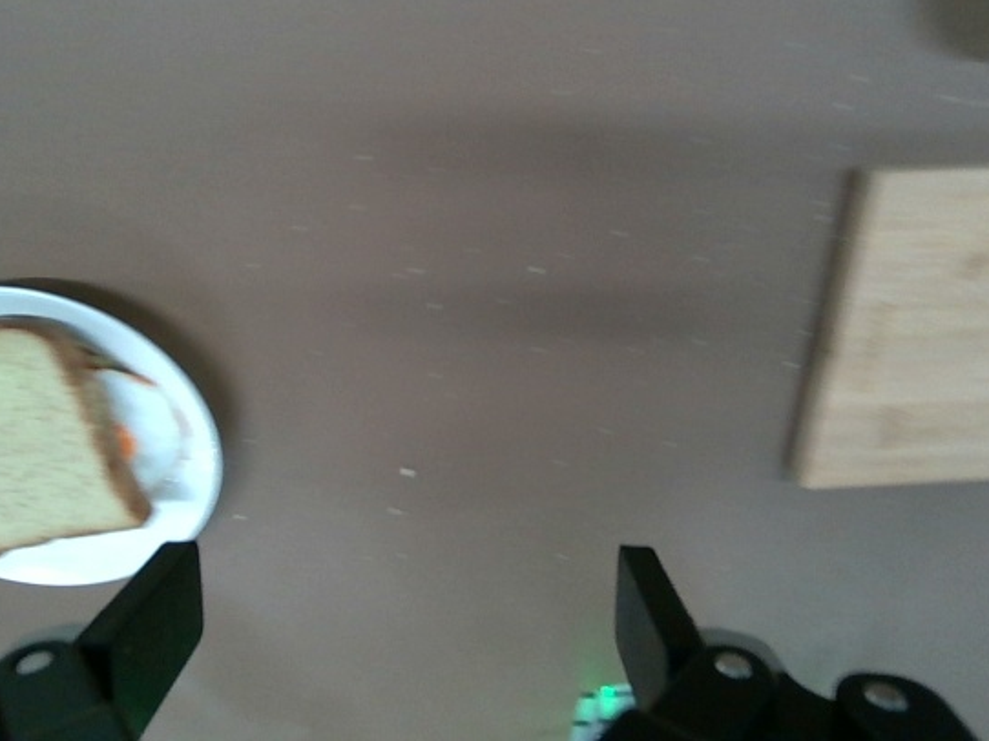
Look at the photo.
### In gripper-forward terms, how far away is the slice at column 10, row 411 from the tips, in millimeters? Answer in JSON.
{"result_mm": 237}

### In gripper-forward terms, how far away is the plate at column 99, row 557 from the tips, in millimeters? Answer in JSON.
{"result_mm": 307}

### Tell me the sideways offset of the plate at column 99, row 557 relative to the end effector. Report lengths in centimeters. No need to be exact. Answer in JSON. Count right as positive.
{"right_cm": -24}

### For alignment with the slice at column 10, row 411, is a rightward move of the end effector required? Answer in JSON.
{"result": false}

